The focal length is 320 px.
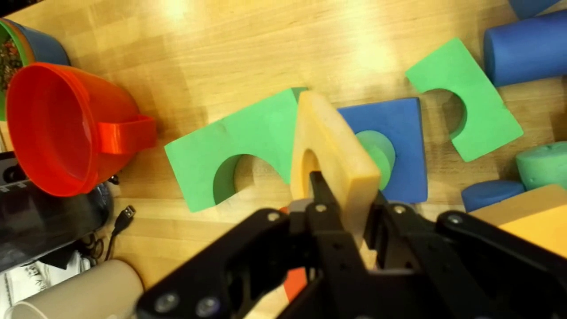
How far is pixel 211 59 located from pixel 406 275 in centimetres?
29.0

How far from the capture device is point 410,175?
23.3 centimetres

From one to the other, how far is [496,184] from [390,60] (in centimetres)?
12.1

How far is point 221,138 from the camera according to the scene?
0.975 ft

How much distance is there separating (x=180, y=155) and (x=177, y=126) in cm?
5.5

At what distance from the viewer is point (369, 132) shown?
0.236 meters

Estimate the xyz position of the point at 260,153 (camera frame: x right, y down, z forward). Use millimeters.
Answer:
(-20, -6, 282)

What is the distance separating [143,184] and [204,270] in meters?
0.349

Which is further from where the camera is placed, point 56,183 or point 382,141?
point 56,183

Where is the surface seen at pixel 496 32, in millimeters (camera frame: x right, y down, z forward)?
(132, -79, 202)

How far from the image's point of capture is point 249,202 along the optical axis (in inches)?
13.56

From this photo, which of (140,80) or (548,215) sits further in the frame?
(140,80)

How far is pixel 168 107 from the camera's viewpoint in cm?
36.2

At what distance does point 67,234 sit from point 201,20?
0.296 metres

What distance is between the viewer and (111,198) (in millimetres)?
432

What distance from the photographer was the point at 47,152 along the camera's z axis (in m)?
0.386

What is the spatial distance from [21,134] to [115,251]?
19.0 cm

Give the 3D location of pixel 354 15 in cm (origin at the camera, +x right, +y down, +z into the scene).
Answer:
(5.7, -11.7, 26.4)

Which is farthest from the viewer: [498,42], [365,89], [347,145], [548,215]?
[365,89]

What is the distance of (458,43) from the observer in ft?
0.677

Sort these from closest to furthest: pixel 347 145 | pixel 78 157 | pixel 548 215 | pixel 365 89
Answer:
pixel 347 145
pixel 548 215
pixel 365 89
pixel 78 157

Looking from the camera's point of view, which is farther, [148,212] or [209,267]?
[148,212]

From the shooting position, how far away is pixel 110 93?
13.44 inches
